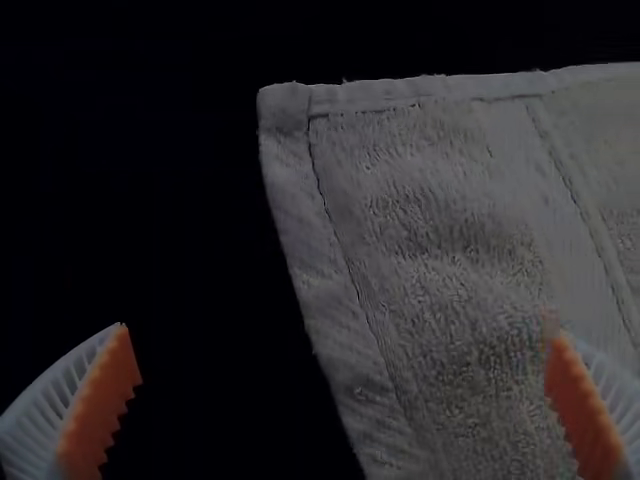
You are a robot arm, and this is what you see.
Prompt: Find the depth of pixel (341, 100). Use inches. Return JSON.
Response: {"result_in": 5.8}

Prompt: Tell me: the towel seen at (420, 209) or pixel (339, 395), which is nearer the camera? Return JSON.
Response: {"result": "pixel (339, 395)"}

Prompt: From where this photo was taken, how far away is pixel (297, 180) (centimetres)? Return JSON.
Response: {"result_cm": 13.6}

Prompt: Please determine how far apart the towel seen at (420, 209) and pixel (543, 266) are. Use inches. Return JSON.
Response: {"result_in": 1.4}

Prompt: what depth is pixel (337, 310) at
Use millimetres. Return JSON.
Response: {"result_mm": 125}

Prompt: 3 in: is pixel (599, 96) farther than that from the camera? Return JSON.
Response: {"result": true}

